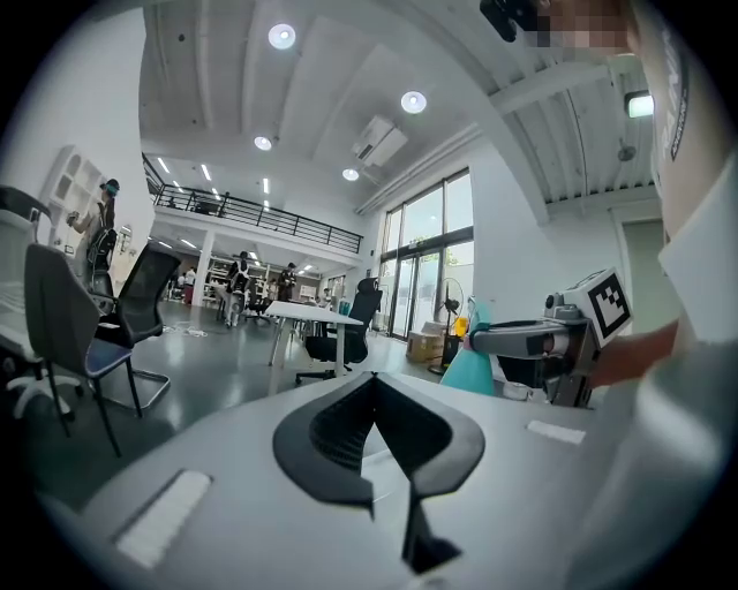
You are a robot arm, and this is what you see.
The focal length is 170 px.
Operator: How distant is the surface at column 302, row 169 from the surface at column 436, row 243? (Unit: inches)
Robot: ~203.3 inches
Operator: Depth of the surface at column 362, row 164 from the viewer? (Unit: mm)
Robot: ~4782 millimetres
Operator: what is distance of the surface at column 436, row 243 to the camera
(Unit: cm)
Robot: ~380.5 centimetres
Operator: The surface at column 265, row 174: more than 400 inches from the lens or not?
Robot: No
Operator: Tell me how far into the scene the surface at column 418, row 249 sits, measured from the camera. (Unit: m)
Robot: ~4.334 metres
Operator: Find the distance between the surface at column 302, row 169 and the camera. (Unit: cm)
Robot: ~513.6 centimetres
